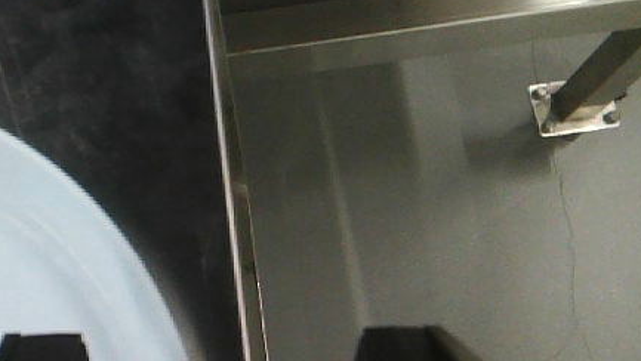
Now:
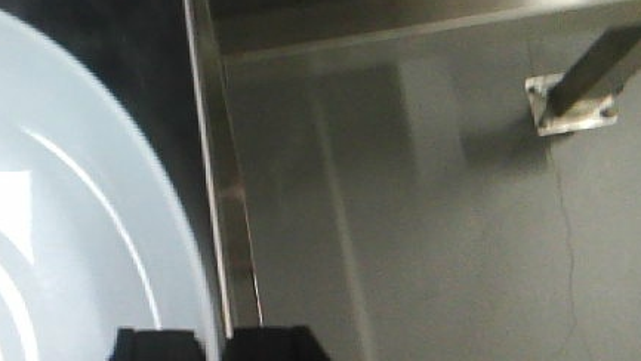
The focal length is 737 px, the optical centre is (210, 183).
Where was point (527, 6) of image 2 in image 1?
[532, 9]
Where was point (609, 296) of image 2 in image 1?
[608, 298]
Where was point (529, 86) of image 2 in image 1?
[532, 90]
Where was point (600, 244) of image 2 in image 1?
[600, 247]
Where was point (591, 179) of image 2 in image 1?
[592, 183]
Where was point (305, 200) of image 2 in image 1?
[309, 199]
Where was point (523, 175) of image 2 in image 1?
[525, 177]
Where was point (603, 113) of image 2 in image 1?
[606, 118]
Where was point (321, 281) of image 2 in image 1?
[324, 279]
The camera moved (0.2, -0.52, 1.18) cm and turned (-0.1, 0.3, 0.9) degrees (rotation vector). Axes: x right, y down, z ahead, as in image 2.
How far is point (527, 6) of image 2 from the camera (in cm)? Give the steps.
In image 1: (532, 9)
Lens distortion: small
With the camera's turn undone = (532, 9) rotated by (0.1, -0.3, -0.9) degrees = (525, 3)
Shift in y = 3 - 6 = -3 px, too small to triangulate
Depth by eye ≈ 60.6 cm
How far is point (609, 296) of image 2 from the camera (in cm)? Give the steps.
In image 1: (608, 298)
Lens distortion: small
With the camera's turn undone = (608, 298) rotated by (0.1, -0.3, -0.9) degrees = (605, 290)
Shift in y = 290 - 296 = -6 px, too small to triangulate
Depth by eye ≈ 92.7 cm
